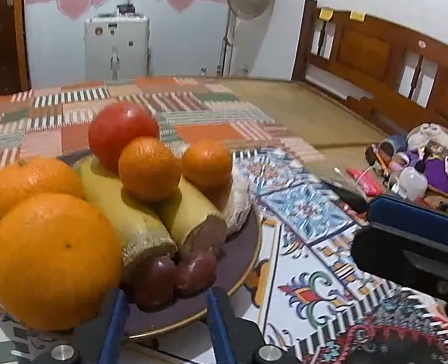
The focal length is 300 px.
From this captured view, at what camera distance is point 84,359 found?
6.7cm

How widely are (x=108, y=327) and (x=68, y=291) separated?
3.0cm

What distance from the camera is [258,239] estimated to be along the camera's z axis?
7.36 inches

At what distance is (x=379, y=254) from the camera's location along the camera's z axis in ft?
0.319

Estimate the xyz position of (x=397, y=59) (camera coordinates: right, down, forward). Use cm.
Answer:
(80.1, -56.1, 111.2)

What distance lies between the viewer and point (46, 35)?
1.557 m

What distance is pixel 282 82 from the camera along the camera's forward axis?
1.600 meters

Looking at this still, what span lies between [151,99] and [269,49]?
1.221m

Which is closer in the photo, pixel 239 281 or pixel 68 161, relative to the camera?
pixel 239 281

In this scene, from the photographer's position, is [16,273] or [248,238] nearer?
[16,273]

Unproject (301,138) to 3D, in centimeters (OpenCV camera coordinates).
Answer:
(24.8, -14.2, 93.4)

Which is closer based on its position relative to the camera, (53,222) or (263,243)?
(53,222)

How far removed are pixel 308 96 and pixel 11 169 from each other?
147.1cm

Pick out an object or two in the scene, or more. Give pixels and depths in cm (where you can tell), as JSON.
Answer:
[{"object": "wooden headboard", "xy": [412, 65]}, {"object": "dark plate", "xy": [239, 258], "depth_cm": 17.7}, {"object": "red tomato-like fruit", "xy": [123, 139], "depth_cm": 18.2}]

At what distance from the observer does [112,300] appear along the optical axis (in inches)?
3.92

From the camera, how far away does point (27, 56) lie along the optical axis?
1558mm

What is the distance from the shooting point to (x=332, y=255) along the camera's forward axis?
0.226m

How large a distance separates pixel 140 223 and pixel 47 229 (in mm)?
56
